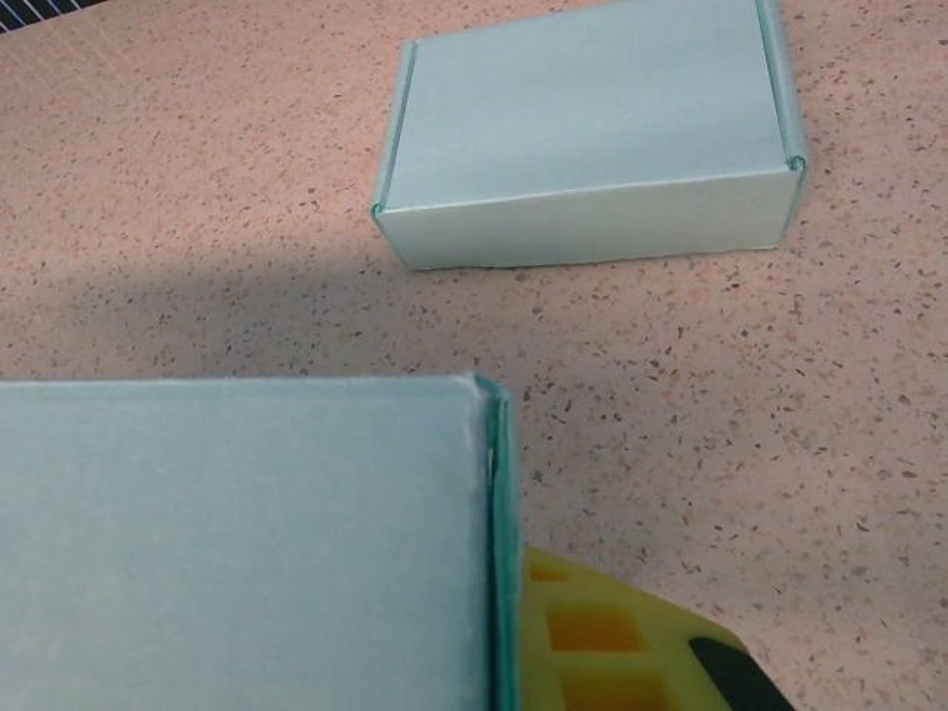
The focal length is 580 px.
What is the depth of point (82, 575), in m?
0.053
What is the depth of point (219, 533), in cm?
5.4
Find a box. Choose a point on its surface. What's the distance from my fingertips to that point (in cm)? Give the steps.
Where the fingertips would meet: pixel (484, 576), depth ≈ 9.3 cm
Box: pixel (627, 129), depth ≈ 20.6 cm
Ahead = object depth - fingertip depth = 20.6 - 9.3 = 11.3 cm
Right of the fingertips ≈ 5.3 cm
Down from the fingertips ≈ -11.7 cm
Straight-line distance = √(ahead² + right² + down²) = √(11.3² + 5.3² + (-11.7)²) = 17.1 cm
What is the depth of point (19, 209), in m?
0.362
